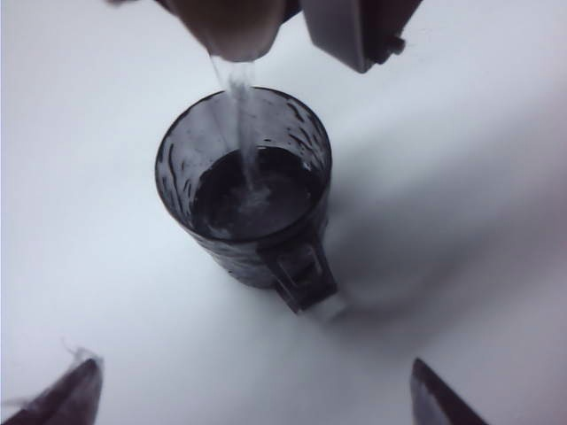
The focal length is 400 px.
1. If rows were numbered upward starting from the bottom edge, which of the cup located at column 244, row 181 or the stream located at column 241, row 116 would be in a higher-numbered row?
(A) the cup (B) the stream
B
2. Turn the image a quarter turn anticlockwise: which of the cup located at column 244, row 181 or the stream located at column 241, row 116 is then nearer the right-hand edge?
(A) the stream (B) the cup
B
